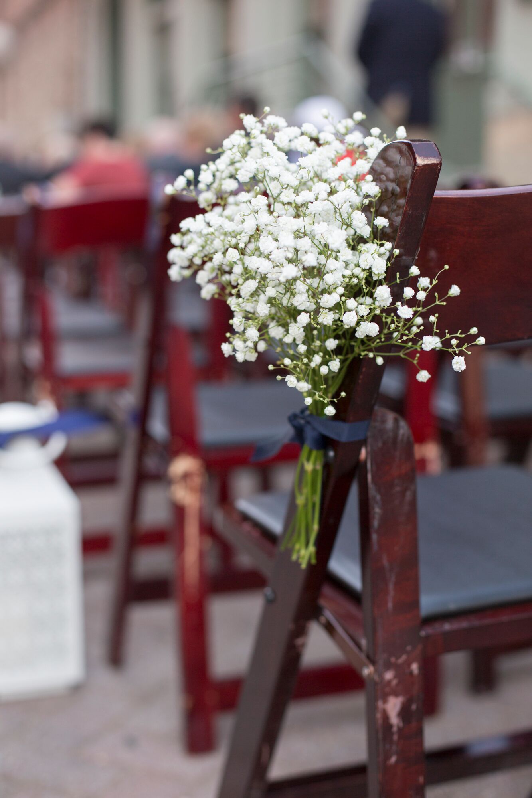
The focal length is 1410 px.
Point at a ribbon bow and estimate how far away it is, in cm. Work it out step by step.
Position in the image: (311, 433)
Opposite edges: (256, 445), (369, 422)
Size in pixels = sqrt((369 - 256)^2 + (445 - 422)^2) = 115 px
Physical size ≈ 10.8 cm
Depth = focal length * physical size / size in pixels = 1410 * 10.8 / 115 = 132.4 cm
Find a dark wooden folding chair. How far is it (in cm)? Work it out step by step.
Position in the image: (196, 454)
Opposite edges: (176, 202), (212, 745)
Size in pixels = sqrt((212 - 176)^2 + (745 - 202)^2) = 544 px
Physical size ≈ 75.0 cm
Depth = focal length * physical size / size in pixels = 1410 * 75.0 / 544 = 194.4 cm
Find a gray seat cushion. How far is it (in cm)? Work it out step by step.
Position in the image: (232, 412)
Opposite edges: (148, 422), (301, 404)
Size in pixels = sqrt((301 - 148)^2 + (422 - 404)^2) = 154 px
Physical size ≈ 22.4 cm
Depth = focal length * physical size / size in pixels = 1410 * 22.4 / 154 = 205.1 cm
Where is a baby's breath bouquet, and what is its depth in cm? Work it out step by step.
Position in the image: (304, 268)
Opposite edges: (266, 108), (314, 555)
Size in pixels = sqrt((314 - 266)^2 + (555 - 108)^2) = 450 px
Physical size ≈ 39.8 cm
Depth = focal length * physical size / size in pixels = 1410 * 39.8 / 450 = 124.7 cm
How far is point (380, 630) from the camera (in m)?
1.315
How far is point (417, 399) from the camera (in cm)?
198.1
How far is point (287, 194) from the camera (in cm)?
122.9
